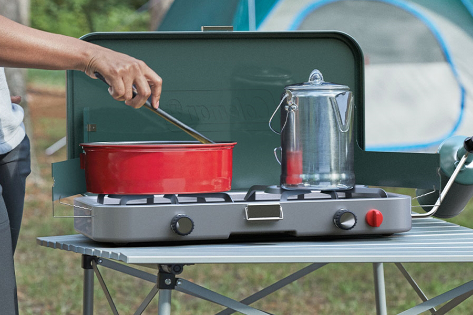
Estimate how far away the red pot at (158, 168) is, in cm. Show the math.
Endpoints: (82, 168), (232, 168)
True span ≈ 25.4 cm
Apparent span = 232 − 82 = 150 px
Focal length ≈ 2210 px
Distance from the camera = focal length × true span ÷ apparent span = 2210 × 25.4 ÷ 150 = 374.2 cm
